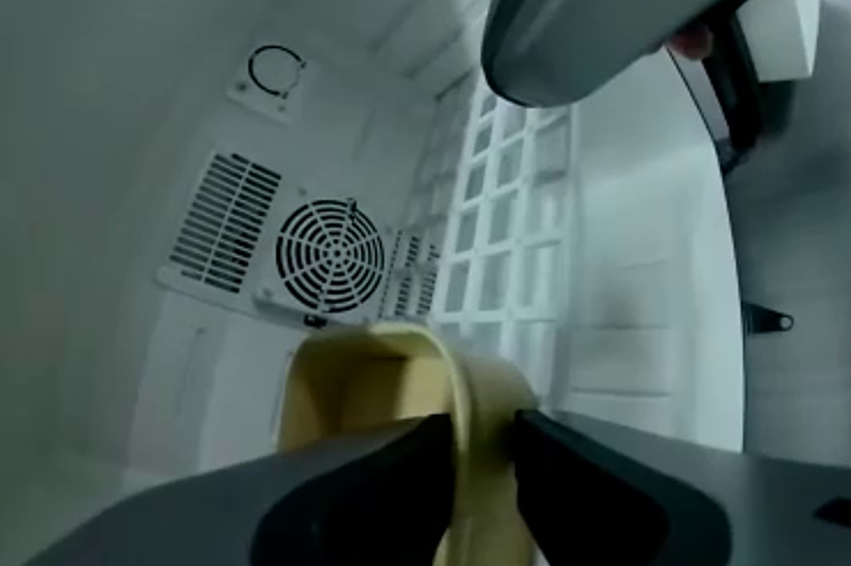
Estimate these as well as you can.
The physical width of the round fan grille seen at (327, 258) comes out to 78 mm.
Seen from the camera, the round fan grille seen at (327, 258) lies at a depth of 231 mm.
